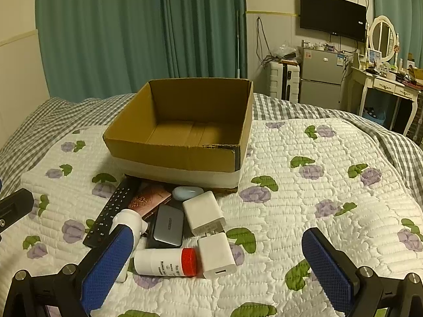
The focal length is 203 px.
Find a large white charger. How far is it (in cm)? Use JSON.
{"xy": [202, 212], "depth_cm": 28.1}
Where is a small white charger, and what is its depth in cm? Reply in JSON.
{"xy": [218, 255], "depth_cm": 23.0}
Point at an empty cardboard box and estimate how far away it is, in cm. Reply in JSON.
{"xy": [186, 158], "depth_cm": 27.2}
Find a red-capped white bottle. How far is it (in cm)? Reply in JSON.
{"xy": [166, 262], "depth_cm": 22.1}
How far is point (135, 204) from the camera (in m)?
0.31
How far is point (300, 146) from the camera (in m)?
0.39
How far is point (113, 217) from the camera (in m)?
0.26
